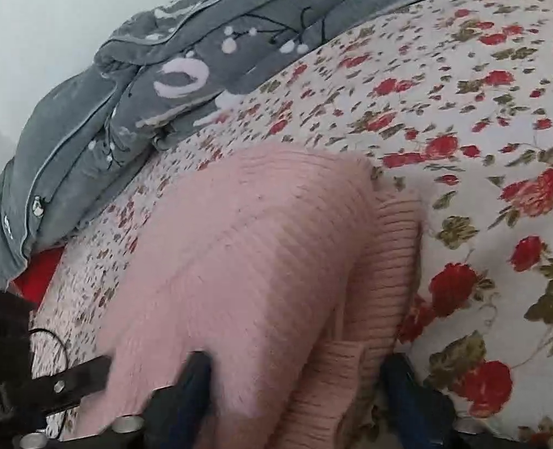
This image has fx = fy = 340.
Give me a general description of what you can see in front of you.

A folded pink ribbed knit item, which looks like clothing, lies on a white fabric printed with red flowers and green leaves. Behind it is a bunched-up grey blanket with pale motifs. Dark gripper parts show blurrily along the bottom and left edges of the view.

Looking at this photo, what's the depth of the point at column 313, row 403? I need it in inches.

3.6 inches

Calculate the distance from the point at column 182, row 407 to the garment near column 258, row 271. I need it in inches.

1.8 inches

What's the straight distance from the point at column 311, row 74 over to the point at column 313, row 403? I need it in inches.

13.5 inches

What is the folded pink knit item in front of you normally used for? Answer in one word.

Wearing

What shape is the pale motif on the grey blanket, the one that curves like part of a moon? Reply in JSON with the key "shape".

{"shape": "crescent"}

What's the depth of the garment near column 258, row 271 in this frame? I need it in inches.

4.0 inches

